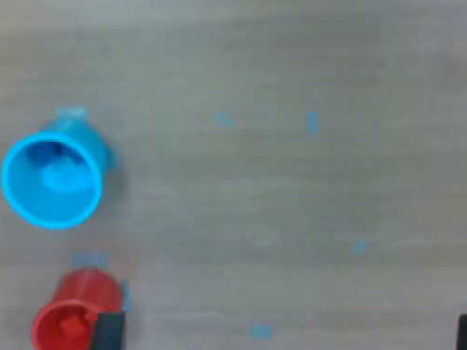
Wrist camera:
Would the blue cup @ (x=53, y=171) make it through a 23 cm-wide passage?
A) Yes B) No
A) Yes
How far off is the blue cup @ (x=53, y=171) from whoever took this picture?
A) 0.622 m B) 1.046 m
A) 0.622 m
